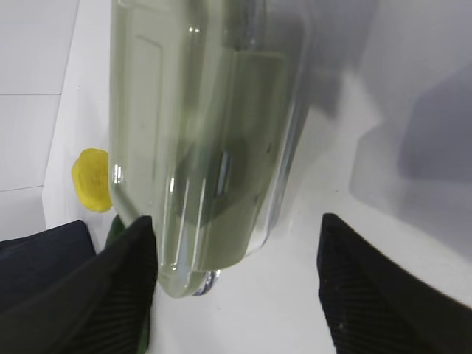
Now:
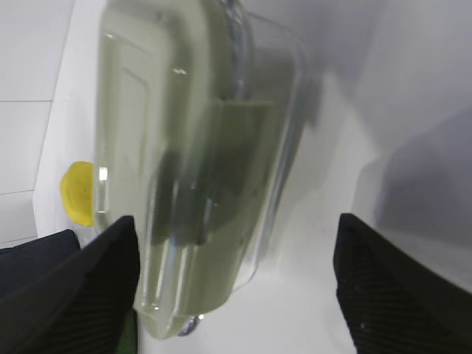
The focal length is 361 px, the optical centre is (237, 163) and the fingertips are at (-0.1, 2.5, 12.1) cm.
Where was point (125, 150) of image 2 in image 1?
[140, 118]
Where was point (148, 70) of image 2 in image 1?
[162, 31]
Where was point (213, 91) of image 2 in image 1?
[227, 42]
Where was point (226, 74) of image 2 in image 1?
[240, 25]
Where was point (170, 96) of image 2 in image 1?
[186, 53]
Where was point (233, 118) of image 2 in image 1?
[247, 67]
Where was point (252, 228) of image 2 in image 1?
[266, 188]
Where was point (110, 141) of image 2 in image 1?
[125, 113]
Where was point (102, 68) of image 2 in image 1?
[115, 38]
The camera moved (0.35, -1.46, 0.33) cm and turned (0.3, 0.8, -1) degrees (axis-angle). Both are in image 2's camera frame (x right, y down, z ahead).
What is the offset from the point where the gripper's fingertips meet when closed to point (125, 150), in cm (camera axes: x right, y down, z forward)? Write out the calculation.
Match in image 1: (140, 118)
Lens distortion: small
With the camera's turn undone = (140, 118) rotated by (-0.3, -0.8, 1) degrees = (135, 118)
Shift in y = 118 - 150 = -32 px
Pixels from centre = 118 - 163 = -45 px
Depth = (focal length * move down - pixels from centre * move ahead) / shift = (361 * (-1.46) - (-45) * 0.33) / (-32) = (-527.06 - (-14.85)) / (-32) = -512.21 / (-32) = 16.0 cm
Right of the camera = (x - centre x) * depth / focal length = (125 - 237) * 16.0 / 361 = -5.0 cm
Down from the camera = (y - centre y) * depth / focal length = (150 - 163) * 16.0 / 361 = -0.6 cm
Offset = (right, down, depth) - fingertips = (-5.0, -0.6, 16.0) - (-0.1, 2.5, 12.1) = (-4.9, -3.1, 3.9) cm
Would closing now pinch that exact spot? no
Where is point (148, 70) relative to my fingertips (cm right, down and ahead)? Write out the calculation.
Match in image 1: (162, 31)
Lens distortion: small
With the camera's turn undone = (162, 31) rotated by (-0.3, -0.8, 1) degrees = (159, 31)
Shift in y = 31 - 70 = -39 px
Pixels from centre = 31 - 163 = -132 px
Depth = (focal length * move down - pixels from centre * move ahead) / shift = (361 * (-1.46) - (-132) * 0.33) / (-39) = (-527.06 - (-43.56)) / (-39) = -483.5 / (-39) = 12.4 cm
Right of the camera = (x - centre x) * depth / focal length = (148 - 237) * 12.4 / 361 = -3.1 cm
Down from the camera = (y - centre y) * depth / focal length = (70 - 163) * 12.4 / 361 = -3.2 cm
Offset = (right, down, depth) - fingertips = (-3.1, -3.2, 12.4) - (-0.1, 2.5, 12.1) = (-3.0, -5.7, 0.3) cm
Would closing now pinch that exact spot? no
